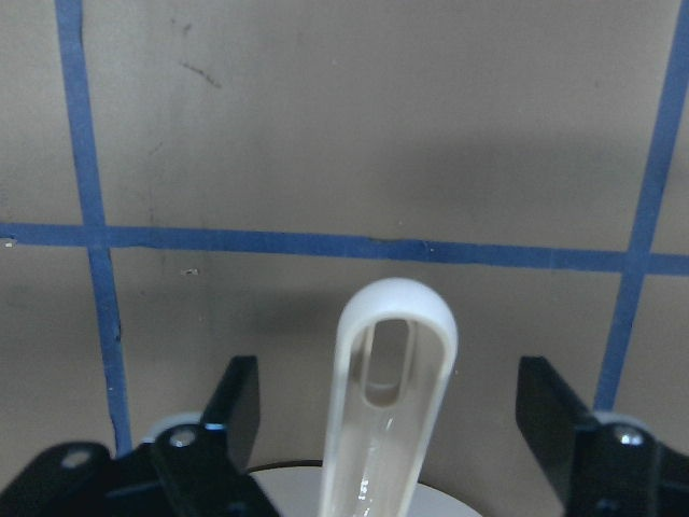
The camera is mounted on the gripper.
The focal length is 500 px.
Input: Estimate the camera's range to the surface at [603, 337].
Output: 8.6 in.
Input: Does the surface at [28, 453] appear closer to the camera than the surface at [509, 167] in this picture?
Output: No.
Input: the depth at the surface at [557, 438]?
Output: 4.6 in.
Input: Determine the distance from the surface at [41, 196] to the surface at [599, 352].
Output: 10.0 in.
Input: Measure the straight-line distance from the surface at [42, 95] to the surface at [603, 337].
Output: 10.2 in.
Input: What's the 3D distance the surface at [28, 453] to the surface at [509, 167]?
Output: 10.5 in.
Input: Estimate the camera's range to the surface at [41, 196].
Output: 8.4 in.
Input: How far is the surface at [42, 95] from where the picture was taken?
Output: 8.0 in.
